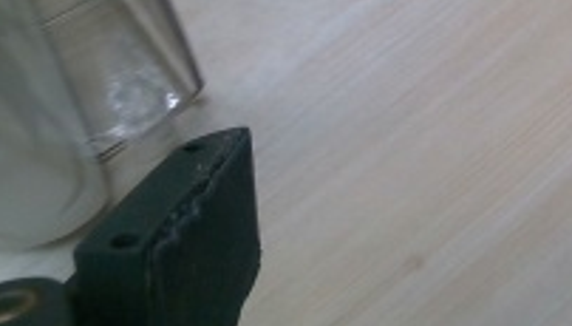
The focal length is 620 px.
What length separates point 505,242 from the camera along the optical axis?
0.648 ft

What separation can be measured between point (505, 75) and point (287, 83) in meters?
0.076

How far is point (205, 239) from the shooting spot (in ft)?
0.273

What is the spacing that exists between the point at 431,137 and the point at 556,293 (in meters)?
0.067

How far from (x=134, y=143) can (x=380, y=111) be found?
0.078 meters

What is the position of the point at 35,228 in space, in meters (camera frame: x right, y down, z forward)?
(-0.065, 0.017, 0.179)

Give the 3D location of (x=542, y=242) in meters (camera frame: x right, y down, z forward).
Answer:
(0.086, 0.027, 0.197)

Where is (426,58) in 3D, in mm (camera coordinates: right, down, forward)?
(48, -36, 207)

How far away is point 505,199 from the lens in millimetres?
199

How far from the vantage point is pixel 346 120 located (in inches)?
7.99

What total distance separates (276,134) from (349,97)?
2.7cm

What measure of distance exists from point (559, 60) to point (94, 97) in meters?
0.156

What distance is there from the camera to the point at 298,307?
194 mm

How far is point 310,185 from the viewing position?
0.200 metres

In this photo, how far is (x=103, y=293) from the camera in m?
0.071

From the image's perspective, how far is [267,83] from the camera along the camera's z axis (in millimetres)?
205

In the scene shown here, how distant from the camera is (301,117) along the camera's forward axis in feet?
0.666

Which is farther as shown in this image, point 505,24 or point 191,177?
point 505,24

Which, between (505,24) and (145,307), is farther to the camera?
(505,24)

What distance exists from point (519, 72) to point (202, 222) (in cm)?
15.9

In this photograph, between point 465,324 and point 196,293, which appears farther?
point 465,324
